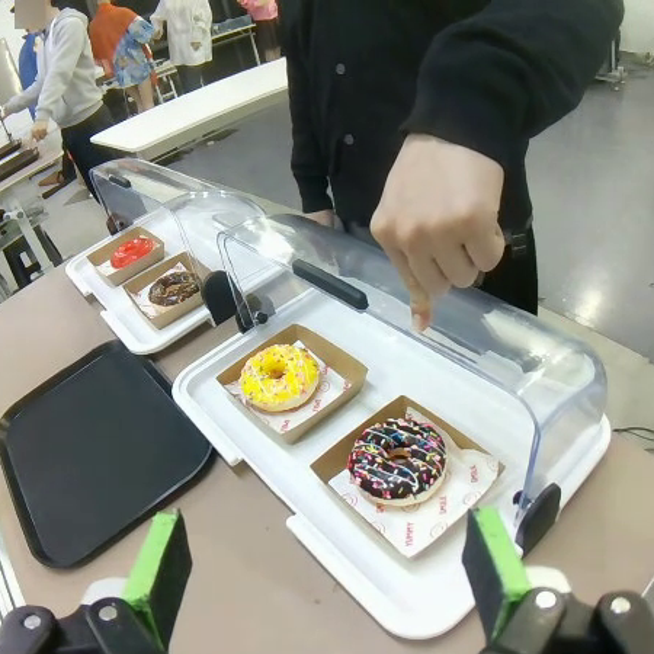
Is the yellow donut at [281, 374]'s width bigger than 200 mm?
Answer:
No.
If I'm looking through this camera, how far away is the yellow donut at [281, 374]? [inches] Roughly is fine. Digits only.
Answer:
25
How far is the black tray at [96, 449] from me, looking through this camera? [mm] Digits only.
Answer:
637
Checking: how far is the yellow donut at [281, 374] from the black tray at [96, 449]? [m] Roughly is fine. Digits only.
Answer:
0.26
